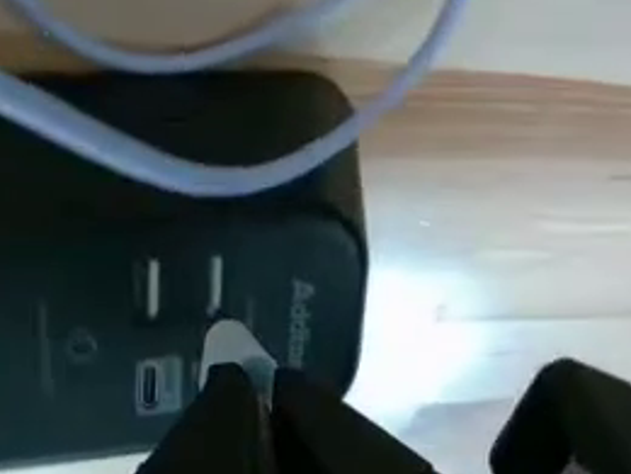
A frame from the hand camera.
Q: Point (275,108) — depth? Tell me briefly.
A: Depth: 16.7 centimeters.
Q: What's the depth of point (246,154) in this frame? Tell me briefly.
A: Around 15.4 centimeters.
Q: Please report the distance between the lens and point (452,329). Tell me briefly.
A: Close to 28.0 centimeters.
Q: Not the pixel distance, the real one: how far is point (421,438) from point (275,108)? Tell me briefly.
A: I get 20.1 centimeters.
Q: Of point (69,380) and point (421,438), is the latter farther from the camera? Yes or no?
A: Yes
